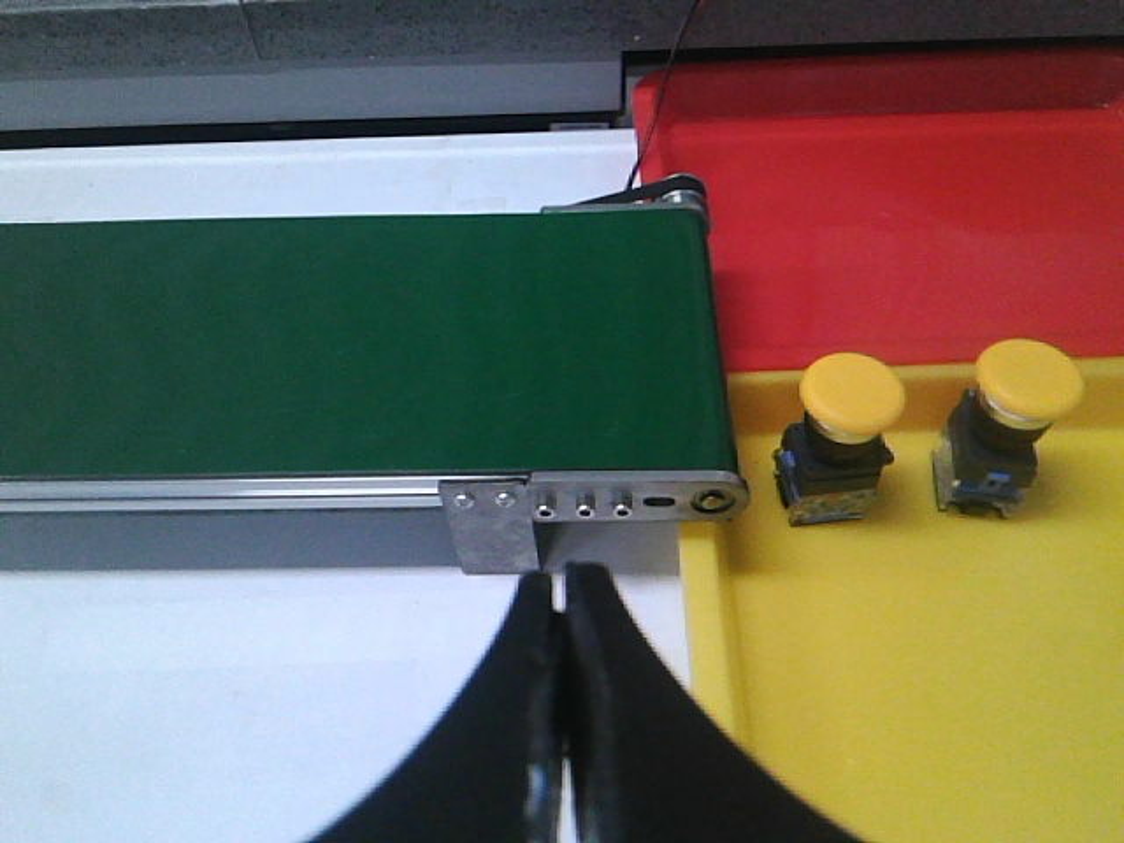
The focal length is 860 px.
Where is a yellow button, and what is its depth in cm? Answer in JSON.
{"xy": [852, 394], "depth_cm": 32.2}
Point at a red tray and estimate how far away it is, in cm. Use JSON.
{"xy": [919, 209], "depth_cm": 50.3}
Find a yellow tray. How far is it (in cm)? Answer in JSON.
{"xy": [915, 659], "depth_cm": 33.5}
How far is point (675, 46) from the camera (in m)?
0.519
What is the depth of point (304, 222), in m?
0.408
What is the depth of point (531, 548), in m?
0.352
